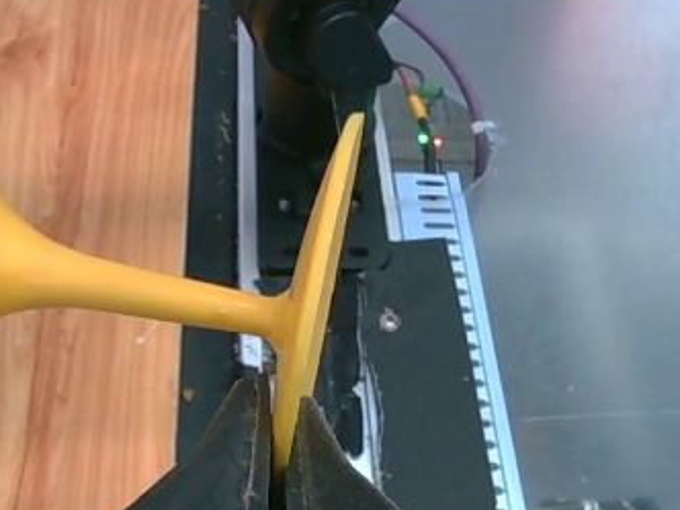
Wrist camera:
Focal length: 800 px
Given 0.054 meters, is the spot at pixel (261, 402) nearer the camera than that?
no

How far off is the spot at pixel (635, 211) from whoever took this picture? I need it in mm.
479

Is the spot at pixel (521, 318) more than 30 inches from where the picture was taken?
no

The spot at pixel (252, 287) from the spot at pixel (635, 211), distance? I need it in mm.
230

